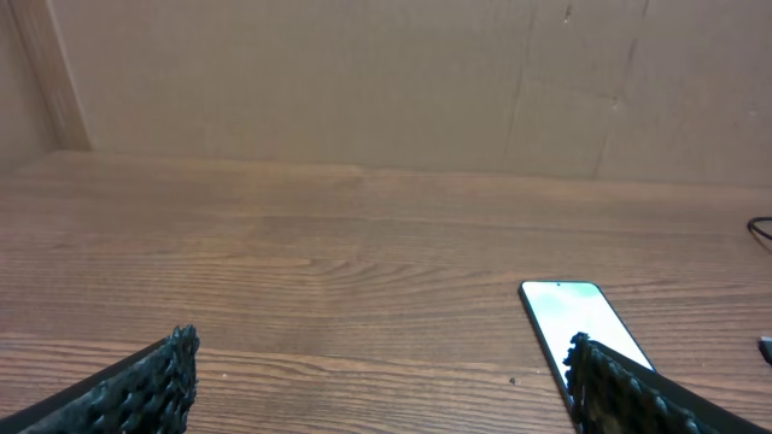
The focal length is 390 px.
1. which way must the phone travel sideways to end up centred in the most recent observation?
left
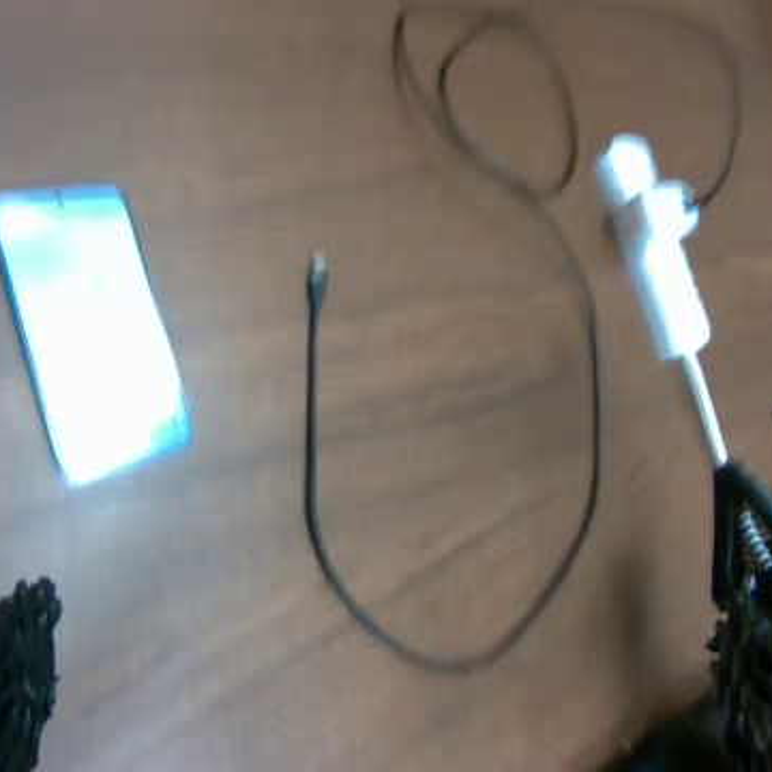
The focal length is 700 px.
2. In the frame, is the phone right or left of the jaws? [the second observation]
left
